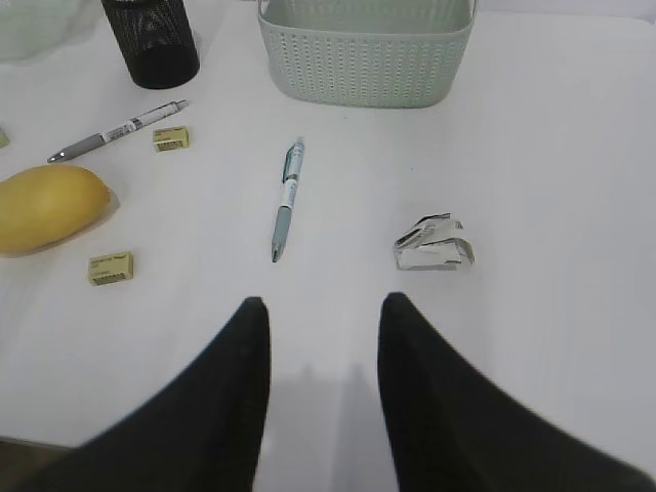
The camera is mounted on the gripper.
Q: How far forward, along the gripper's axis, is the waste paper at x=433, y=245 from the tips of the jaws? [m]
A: 0.257
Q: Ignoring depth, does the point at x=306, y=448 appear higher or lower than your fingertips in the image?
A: lower
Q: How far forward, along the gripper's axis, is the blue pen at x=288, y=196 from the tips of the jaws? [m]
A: 0.309
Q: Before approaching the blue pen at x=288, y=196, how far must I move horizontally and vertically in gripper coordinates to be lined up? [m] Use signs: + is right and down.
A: -0.026, +0.083
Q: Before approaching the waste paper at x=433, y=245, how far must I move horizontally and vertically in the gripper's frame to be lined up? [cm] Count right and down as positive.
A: +9.0, +10.6
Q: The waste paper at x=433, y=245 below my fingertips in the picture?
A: no
